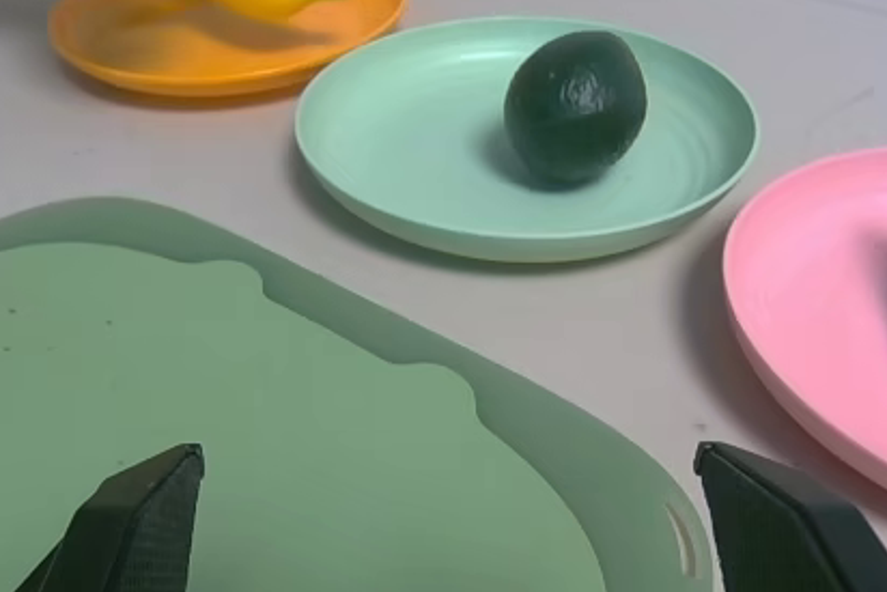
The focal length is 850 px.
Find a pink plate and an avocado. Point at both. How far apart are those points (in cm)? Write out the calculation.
Pink plate: at (834, 252), depth ≈ 31.3 cm
Avocado: at (575, 95), depth ≈ 32.8 cm
Offset in the image plane ≈ 11.3 cm
Depth offset = 32.8 - 31.3 = 1.5 cm
Distance = √(offset in the image plane² + depth offset²) = √(11.3² + 1.5²) = 11.4 cm
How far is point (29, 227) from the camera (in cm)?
36.2
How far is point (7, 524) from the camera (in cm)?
25.5
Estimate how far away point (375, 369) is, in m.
0.292
